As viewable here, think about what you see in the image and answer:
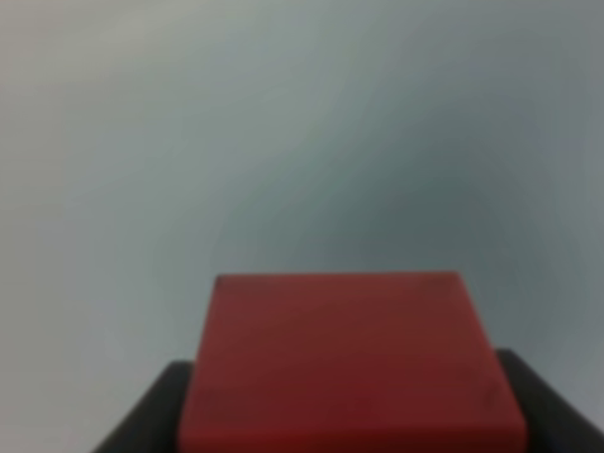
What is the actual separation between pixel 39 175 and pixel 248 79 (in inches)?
3.23

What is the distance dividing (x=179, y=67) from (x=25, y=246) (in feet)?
0.285

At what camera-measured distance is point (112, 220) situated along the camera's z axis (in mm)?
284

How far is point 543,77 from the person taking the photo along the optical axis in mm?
277

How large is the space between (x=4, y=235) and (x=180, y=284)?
0.065 m

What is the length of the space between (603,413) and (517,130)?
7.57 inches

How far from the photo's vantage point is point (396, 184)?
287 millimetres

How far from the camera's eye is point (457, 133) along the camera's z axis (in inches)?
11.10

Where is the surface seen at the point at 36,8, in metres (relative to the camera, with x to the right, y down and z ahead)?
(-0.089, -0.073, 0.258)

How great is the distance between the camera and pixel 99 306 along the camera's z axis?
0.967ft

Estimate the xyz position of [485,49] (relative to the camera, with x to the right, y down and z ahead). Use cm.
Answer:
(6.5, -6.3, 27.3)

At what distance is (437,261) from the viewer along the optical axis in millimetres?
298

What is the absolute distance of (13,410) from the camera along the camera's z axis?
1.005 ft

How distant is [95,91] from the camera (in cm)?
26.8

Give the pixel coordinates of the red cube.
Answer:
(351, 382)
